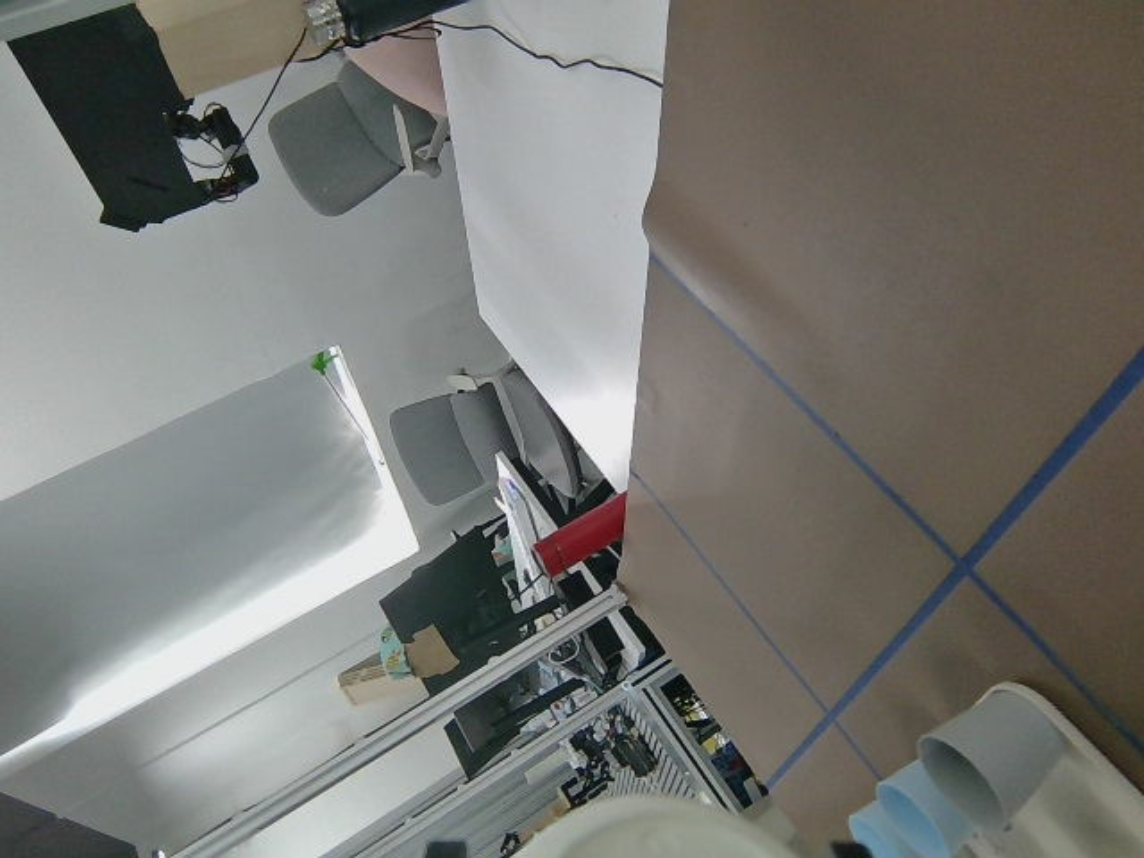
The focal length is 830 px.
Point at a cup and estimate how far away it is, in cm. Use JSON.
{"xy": [987, 758], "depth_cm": 57.1}
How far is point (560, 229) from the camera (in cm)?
122.4
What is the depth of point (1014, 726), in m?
0.594
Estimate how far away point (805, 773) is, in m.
1.102
